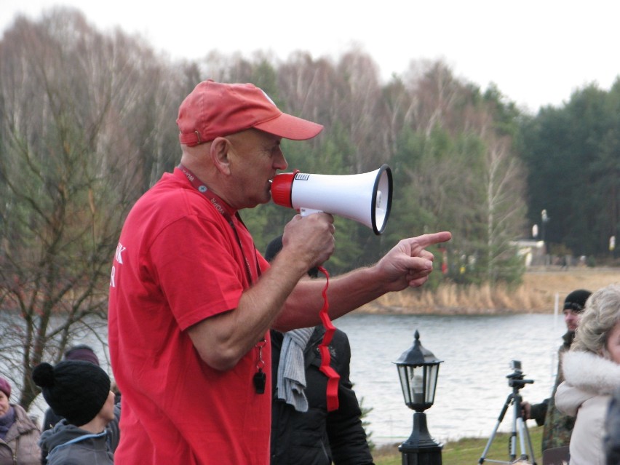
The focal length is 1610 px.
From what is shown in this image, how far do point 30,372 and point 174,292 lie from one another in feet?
61.1

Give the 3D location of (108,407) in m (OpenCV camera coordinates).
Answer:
(-0.73, 0.64, 5.85)

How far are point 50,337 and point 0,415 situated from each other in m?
14.9

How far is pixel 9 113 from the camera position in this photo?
34649 mm

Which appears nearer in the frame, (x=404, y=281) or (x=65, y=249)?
(x=404, y=281)

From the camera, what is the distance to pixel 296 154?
65.1 meters

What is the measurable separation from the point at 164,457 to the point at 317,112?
243 ft

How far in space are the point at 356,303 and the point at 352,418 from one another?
6.21 ft

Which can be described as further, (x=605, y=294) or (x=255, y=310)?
(x=605, y=294)

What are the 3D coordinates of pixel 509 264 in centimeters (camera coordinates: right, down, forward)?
(866, 139, 6968)

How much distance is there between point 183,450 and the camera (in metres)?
3.51

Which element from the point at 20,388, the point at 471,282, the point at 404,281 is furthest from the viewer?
the point at 471,282

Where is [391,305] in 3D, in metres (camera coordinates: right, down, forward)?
(3.20, 2.89, 63.29)

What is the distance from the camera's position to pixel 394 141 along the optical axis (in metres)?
76.6

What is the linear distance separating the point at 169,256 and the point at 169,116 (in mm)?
44846

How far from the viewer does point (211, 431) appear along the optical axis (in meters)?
3.53

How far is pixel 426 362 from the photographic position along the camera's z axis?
35.5 feet

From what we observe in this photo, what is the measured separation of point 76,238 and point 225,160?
22609mm

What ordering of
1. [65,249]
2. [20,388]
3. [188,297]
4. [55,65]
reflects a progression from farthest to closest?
[55,65] > [65,249] > [20,388] > [188,297]

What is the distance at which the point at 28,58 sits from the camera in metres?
36.5

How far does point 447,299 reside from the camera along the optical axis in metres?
65.8

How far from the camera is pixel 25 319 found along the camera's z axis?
2448 centimetres

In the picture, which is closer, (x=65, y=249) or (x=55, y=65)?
(x=65, y=249)
